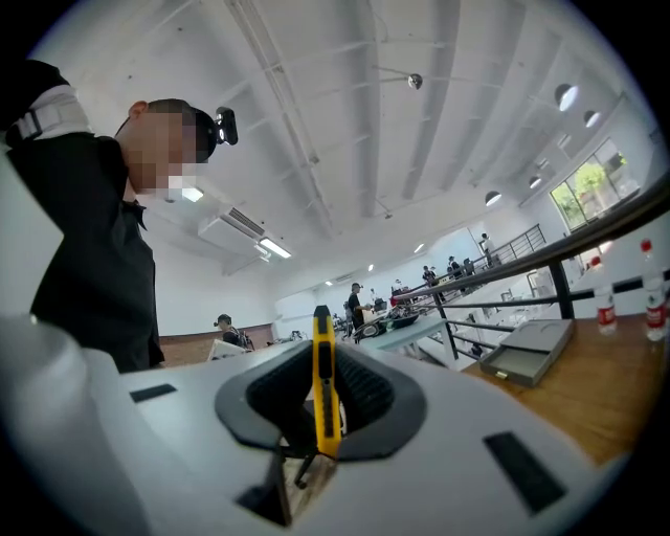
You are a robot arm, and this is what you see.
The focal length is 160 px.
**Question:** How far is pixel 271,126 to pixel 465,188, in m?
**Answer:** 6.05

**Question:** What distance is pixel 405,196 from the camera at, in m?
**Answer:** 4.40

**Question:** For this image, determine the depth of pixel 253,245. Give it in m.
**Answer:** 2.97

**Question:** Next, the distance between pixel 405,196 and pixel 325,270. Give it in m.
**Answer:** 3.48

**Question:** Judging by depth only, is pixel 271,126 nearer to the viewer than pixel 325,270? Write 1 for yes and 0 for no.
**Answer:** 1

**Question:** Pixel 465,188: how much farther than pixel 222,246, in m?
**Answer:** 1.45

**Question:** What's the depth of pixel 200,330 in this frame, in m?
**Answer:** 2.49

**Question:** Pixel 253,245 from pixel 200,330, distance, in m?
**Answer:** 2.03

